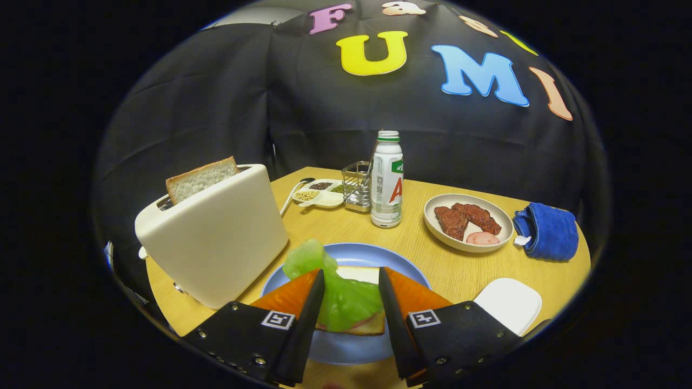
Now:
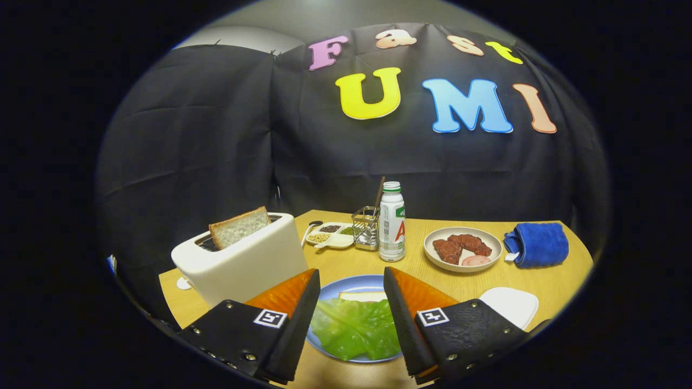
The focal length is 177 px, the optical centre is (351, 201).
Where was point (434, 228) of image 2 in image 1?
[437, 193]
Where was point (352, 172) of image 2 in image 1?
[350, 128]
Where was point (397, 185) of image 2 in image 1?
[395, 133]
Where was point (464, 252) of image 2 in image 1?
[469, 225]
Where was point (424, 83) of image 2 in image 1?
[433, 47]
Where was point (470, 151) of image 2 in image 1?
[481, 116]
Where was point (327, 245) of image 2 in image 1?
[313, 203]
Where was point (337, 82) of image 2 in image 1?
[338, 42]
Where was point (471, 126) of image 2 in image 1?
[484, 93]
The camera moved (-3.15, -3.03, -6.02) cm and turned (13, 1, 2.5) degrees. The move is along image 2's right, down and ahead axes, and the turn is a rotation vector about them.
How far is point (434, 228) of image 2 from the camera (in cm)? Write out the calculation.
In image 1: (437, 193)
Lens distortion: too large to triangulate
Depth by eye ≈ 56.8 cm
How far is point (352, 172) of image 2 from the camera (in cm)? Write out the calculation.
In image 1: (350, 128)
Lens distortion: too large to triangulate
Depth by eye ≈ 80.7 cm
